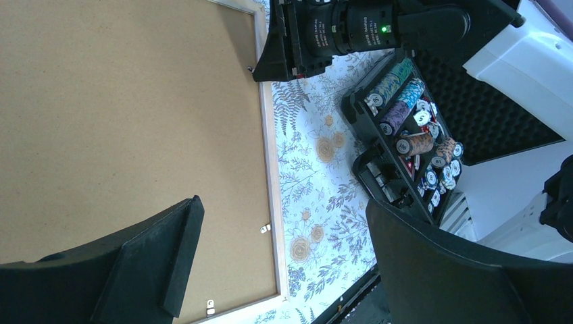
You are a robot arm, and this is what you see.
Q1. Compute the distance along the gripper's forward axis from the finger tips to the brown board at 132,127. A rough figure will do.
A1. 16 cm

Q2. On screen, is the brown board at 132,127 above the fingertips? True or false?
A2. true

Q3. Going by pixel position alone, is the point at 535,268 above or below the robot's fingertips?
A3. below

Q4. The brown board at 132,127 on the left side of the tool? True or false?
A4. true

